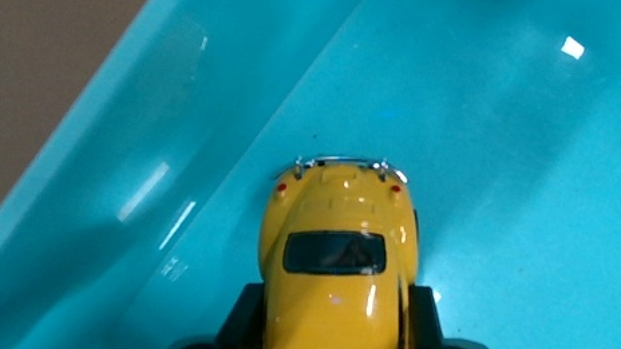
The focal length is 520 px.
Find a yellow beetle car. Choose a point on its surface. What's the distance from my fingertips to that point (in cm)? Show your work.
Where the fingertips would meet: pixel (341, 316), depth ≈ 16.4 cm
Yellow beetle car: pixel (337, 238), depth ≈ 14.0 cm
Forward = object depth - fingertip depth = 14.0 - 16.4 = -2.4 cm
Right of the fingertips ≈ 0.1 cm
Down from the fingertips ≈ -3.0 cm
Total distance = sqrt(forward^2 + right^2 + down^2) = sqrt((-2.4)^2 + 0.1^2 + (-3.0)^2) = 3.8 cm
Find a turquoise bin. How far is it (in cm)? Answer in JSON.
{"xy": [530, 4], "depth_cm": 18.1}
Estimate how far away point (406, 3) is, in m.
0.182
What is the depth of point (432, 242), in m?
0.187
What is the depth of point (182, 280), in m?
0.191
